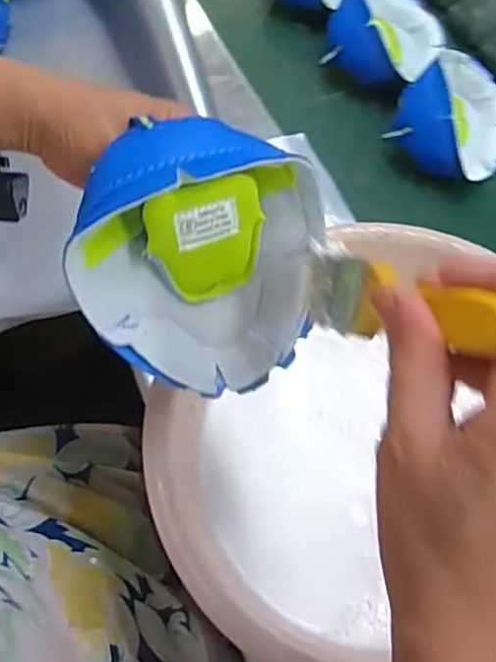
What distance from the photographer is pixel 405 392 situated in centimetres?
20.3

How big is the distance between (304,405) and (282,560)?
117mm

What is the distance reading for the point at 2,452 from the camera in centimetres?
49.8

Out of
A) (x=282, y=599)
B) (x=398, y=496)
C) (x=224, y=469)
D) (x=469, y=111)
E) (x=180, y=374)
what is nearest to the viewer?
(x=398, y=496)

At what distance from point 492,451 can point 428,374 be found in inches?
1.44

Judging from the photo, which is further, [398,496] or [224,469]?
[224,469]

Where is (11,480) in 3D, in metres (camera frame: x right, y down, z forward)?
(-0.182, 0.116, 0.476)

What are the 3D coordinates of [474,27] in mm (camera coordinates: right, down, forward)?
(279, -371, 755)

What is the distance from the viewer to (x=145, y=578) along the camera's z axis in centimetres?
45.5

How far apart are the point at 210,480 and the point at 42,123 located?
269mm

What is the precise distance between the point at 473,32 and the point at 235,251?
23.57 inches

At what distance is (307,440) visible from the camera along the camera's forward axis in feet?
1.552

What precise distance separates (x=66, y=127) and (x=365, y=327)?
0.200m

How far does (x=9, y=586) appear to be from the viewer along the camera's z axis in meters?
0.304

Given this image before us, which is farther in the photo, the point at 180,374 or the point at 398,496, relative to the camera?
the point at 180,374

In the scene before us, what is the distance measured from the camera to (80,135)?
0.342m

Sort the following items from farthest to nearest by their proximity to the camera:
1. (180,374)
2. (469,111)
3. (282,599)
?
(469,111) > (282,599) > (180,374)

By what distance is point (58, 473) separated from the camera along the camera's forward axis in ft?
1.666

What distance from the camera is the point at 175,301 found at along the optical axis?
356 millimetres

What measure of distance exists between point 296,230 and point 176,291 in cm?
7.6

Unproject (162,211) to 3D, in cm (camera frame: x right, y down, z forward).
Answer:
(-4.2, -6.0, 31.1)

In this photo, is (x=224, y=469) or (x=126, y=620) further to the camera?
(x=224, y=469)

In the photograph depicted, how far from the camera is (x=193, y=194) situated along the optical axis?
1.020 feet
